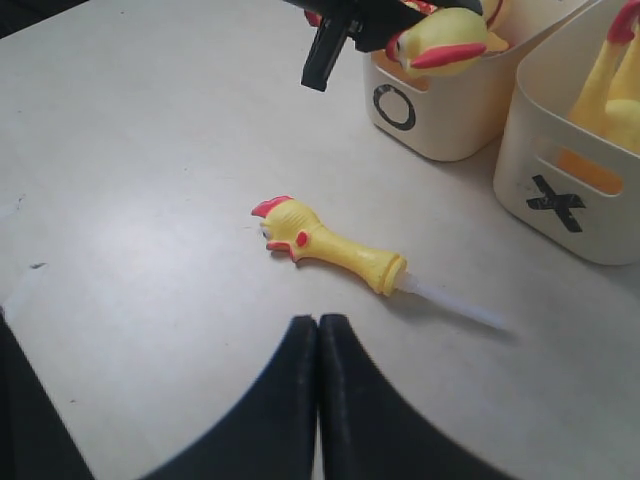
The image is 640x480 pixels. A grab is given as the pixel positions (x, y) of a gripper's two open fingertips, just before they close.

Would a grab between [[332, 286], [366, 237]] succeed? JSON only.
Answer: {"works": true}

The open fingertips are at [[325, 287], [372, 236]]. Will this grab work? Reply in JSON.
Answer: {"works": true}

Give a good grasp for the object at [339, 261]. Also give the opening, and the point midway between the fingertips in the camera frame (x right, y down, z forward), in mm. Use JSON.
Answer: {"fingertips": [[321, 277], [350, 234]], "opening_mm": 58, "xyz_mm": [17, 35, 485]}

